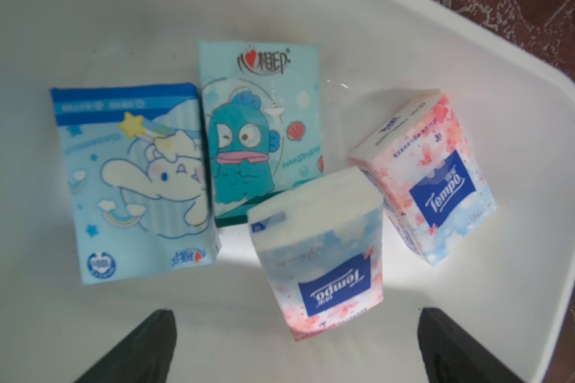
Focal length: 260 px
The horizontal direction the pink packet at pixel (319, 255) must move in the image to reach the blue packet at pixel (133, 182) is left.
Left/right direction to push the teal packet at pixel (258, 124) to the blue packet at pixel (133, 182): left.
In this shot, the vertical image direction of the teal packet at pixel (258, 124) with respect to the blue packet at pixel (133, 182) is up.
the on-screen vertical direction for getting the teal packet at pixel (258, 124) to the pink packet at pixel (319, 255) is down
